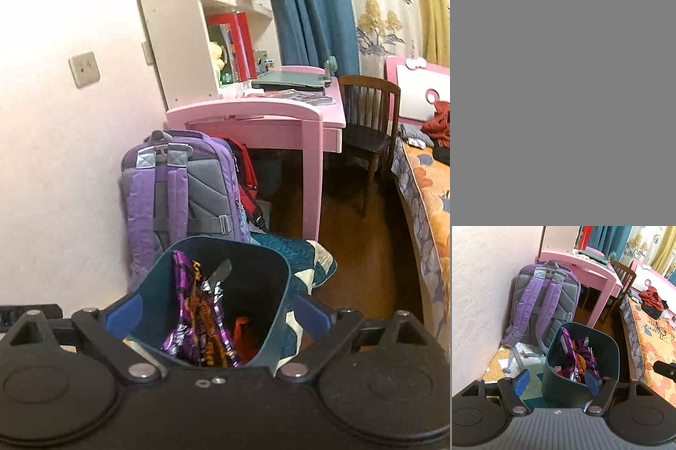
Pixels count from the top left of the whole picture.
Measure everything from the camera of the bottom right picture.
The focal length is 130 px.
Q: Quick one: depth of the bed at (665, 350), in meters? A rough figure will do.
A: 0.97 m.
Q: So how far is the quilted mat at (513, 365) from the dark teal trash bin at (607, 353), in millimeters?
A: 423 mm.
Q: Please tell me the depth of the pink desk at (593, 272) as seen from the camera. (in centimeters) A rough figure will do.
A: 70 cm.
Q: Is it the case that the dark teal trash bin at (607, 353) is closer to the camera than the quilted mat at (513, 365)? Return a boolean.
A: True
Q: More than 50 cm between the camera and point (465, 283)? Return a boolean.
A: False
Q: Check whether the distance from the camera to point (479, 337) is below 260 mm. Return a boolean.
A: False
